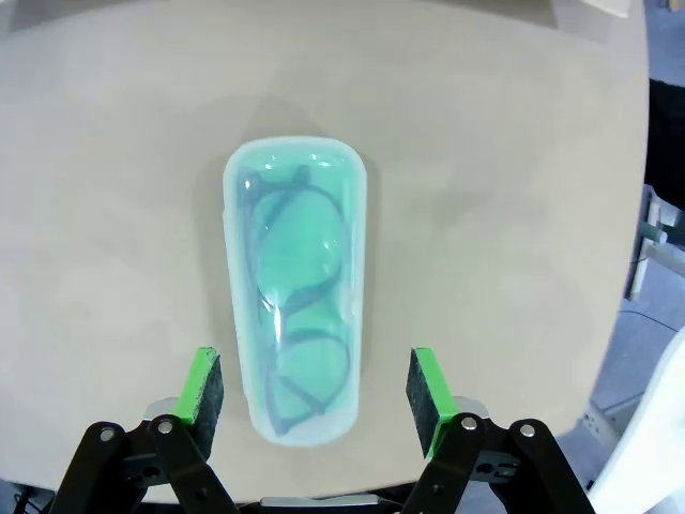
Operator: Estimate, in the real 3D scene, the distance from pixel (199, 475) to pixel (240, 467). Roughly is fine.
Robot: 0.20 metres
Operator: What's the camera depth reading for pixel (481, 377)? Roughly is fine.
Robot: 0.25 metres
Operator: How far off is pixel (283, 314) from whoever took this picture? Roughly is fine.
Robot: 0.18 metres
